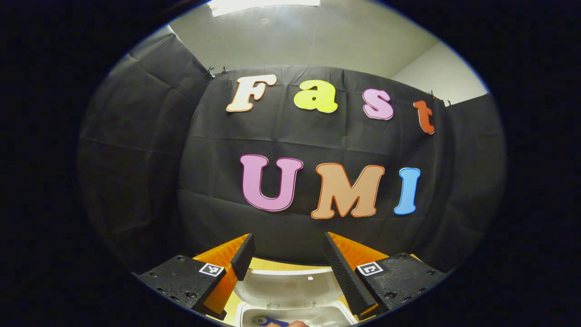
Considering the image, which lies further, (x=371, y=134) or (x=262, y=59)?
(x=262, y=59)

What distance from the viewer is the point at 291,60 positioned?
3.582ft

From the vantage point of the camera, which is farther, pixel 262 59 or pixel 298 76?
pixel 262 59

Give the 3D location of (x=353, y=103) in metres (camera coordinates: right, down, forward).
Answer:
(0.325, -0.359, 0.631)

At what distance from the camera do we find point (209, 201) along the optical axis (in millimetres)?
681

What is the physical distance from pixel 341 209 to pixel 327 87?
714 mm

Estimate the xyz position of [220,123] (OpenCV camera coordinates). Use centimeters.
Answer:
(-38.3, -26.0, 69.4)

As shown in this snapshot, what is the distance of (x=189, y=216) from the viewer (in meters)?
0.680

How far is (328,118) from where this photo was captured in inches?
25.39

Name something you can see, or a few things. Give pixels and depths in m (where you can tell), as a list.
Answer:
- bin (290, 313)
- black cloth wall (218, 181): 0.684 m

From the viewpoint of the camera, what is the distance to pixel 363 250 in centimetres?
9.2

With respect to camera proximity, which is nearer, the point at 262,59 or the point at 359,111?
the point at 359,111

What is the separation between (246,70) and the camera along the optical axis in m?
0.722

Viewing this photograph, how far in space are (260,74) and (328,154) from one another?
68.2cm

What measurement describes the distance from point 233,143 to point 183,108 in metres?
0.406

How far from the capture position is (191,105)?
2.120ft

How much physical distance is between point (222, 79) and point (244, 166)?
0.710 metres

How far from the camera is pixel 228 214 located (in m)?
0.671
